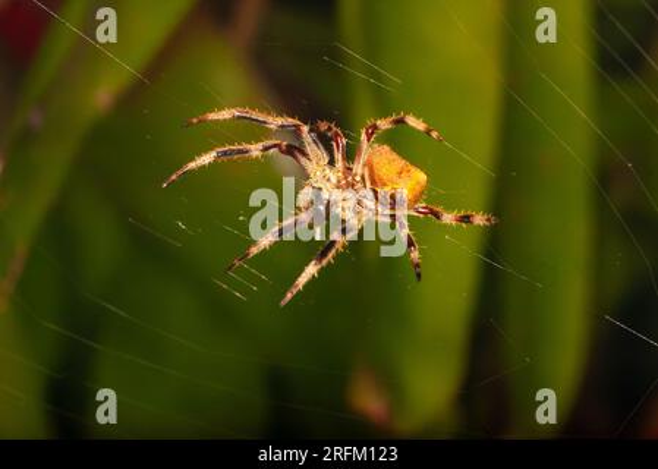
Input: The spider at column 336, row 178 is how far from the camera? Answer in a sentence.
Output: The camera sees the spider at column 336, row 178 at a depth of 0.155 m.
Input: Let me know the depth of the surface at column 378, row 329. Answer in a sentence.
Output: The surface at column 378, row 329 appears at a camera distance of 0.152 m.
Input: The surface at column 160, row 232 — depth? Answer in a sentence.
Output: The estimated depth of the surface at column 160, row 232 from the camera is 0.157 m.
Input: Depth to the surface at column 579, row 141, please. Answer in a sentence.
Output: In this image, the depth of the surface at column 579, row 141 is roughly 0.150 m.
Input: Is the surface at column 390, row 148 nearer than 0.2 m to the camera or not?
Output: Yes
